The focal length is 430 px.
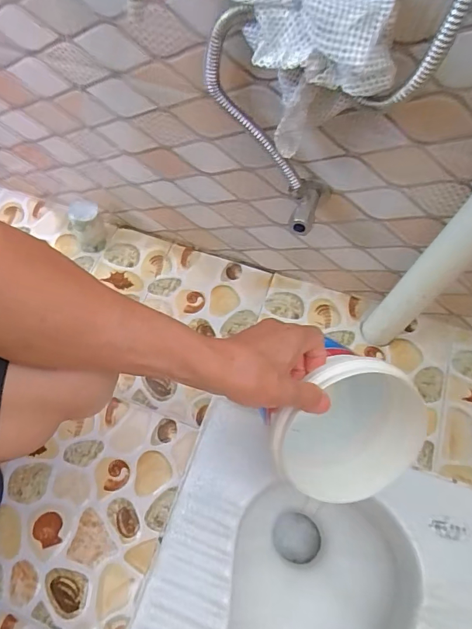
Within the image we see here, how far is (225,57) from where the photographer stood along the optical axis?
0.460 metres

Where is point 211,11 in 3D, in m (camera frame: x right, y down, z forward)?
(-0.030, -0.295, 0.430)

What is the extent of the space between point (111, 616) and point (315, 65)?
639 millimetres

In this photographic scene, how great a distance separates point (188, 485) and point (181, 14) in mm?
560

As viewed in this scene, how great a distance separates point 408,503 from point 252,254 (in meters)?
0.434

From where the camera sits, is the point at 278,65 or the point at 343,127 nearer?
the point at 278,65

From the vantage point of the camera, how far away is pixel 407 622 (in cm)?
53.4

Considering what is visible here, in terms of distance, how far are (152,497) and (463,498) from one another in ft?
1.384

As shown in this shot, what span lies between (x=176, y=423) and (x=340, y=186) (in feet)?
1.293

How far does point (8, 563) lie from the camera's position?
0.503 meters

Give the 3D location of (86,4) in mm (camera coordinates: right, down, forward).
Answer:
(-168, -336, 459)

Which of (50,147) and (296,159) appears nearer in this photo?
(296,159)

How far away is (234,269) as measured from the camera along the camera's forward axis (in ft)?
2.461

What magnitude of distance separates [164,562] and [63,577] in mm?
130

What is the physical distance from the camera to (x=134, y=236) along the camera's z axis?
768 mm

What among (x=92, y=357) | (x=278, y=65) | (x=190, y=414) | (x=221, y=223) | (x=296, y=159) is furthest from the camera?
(x=221, y=223)

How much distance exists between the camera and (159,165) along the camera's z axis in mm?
628

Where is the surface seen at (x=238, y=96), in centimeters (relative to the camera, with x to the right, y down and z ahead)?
(-0.5, -24.9, 50.5)

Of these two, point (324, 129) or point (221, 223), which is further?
point (221, 223)

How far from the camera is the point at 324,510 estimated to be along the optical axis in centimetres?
74.0

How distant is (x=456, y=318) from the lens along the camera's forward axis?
2.378ft

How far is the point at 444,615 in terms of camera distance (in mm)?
544

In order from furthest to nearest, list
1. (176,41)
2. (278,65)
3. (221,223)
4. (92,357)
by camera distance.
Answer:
(221,223)
(176,41)
(278,65)
(92,357)
